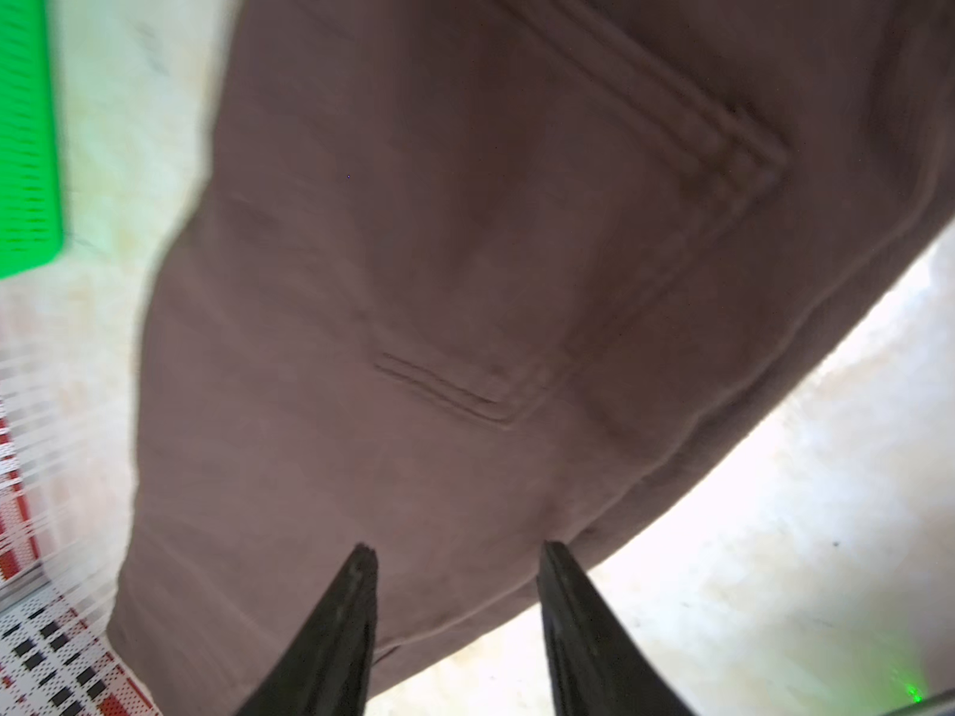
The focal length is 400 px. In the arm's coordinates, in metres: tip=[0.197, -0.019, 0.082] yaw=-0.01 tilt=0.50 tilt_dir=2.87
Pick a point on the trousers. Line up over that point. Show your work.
Trousers: at (465, 247)
Going straight down, the gripper lands at: (537, 440)
Offset right in the picture ≈ -0.028 m
Offset up in the picture ≈ 0.066 m
Picture right, in the arm's axes = (cos(yaw), sin(yaw)) = (cos(-0.01), sin(-0.01)) = (1.000, -0.010)
Picture up, in the arm's axes = (-sin(yaw), cos(yaw)) = (0.010, 1.000)
Move = offset right * picture right + offset up * picture up = -0.028 * (1.000, -0.010) + 0.066 * (0.010, 1.000) = (-0.027, 0.066) m
Goal = tip + move = (0.197, -0.019) + (-0.027, 0.066) = (0.170, 0.047) m
Distance to move = sqrt((-0.027)^2 + 0.066^2) = 0.071 m
Lined up before moving (within 0.02 m)? 0.071 >= 0.02, so no
